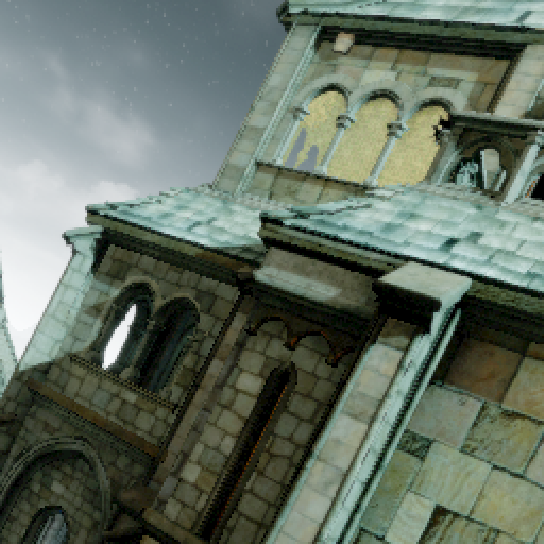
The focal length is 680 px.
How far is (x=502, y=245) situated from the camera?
896 cm

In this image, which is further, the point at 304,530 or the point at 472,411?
the point at 472,411

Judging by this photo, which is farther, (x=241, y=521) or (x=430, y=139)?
(x=430, y=139)

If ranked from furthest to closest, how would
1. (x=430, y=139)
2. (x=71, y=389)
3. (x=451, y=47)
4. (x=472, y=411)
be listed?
(x=430, y=139), (x=451, y=47), (x=71, y=389), (x=472, y=411)

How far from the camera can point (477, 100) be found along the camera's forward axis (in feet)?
43.9

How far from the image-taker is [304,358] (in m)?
8.93

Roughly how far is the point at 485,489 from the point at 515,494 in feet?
0.91

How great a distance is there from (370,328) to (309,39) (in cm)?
828

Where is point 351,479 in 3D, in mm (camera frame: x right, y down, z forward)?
(827, 2230, 7346)

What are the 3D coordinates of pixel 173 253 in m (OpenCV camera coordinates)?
(-1.84, -0.30, 12.53)

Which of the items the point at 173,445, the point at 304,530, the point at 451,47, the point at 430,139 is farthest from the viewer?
the point at 430,139

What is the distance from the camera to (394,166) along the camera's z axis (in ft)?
61.3

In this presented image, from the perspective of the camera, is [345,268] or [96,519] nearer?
[345,268]

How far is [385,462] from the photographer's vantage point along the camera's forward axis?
7839 millimetres

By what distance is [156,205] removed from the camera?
1373cm

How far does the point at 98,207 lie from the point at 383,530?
844cm

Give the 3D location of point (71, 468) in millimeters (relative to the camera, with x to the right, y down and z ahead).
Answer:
(-3750, 3694, 12015)

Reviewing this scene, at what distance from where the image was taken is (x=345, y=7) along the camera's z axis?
15.6 meters

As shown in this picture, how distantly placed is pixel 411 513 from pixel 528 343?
2250mm

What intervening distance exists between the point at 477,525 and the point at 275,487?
2.25 meters

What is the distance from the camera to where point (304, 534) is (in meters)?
7.25

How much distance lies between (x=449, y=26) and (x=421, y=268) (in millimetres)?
7086

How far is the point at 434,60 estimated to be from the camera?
14.0 meters
